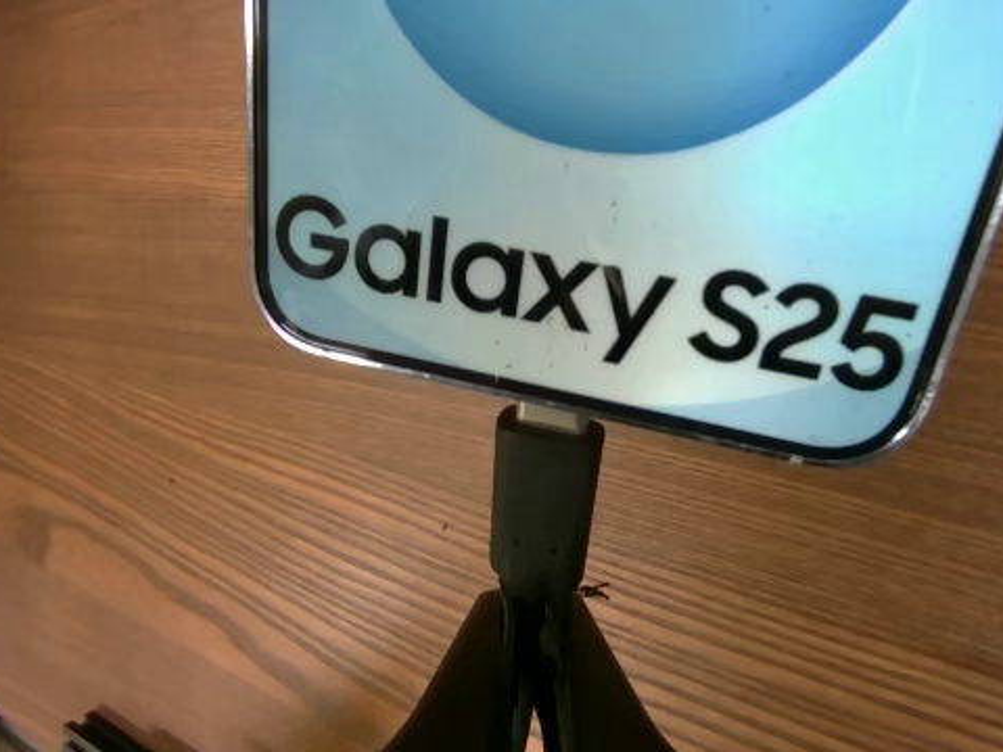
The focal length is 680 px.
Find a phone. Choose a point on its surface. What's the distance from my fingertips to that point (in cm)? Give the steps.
Where the fingertips would meet: pixel (531, 623), depth ≈ 9.5 cm
Phone: pixel (630, 209), depth ≈ 6.5 cm
Ahead = object depth - fingertip depth = 6.5 - 9.5 = -3.0 cm
Right of the fingertips ≈ 1.0 cm
Down from the fingertips ≈ -5.1 cm
Straight-line distance = √(ahead² + right² + down²) = √((-3.0)² + 1.0² + (-5.1)²) = 6.0 cm
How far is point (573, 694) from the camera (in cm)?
6.4
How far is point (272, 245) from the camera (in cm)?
7.4
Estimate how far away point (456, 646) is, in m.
0.074
